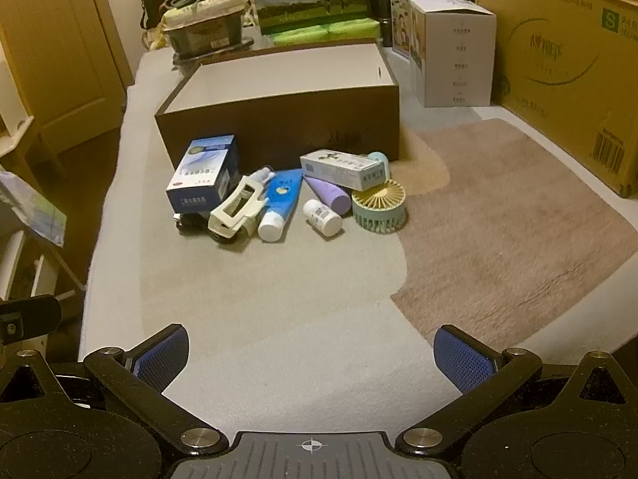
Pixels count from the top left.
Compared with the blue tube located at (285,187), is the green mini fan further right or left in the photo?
right
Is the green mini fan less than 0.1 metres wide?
Yep.
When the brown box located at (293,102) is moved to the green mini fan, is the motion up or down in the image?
down
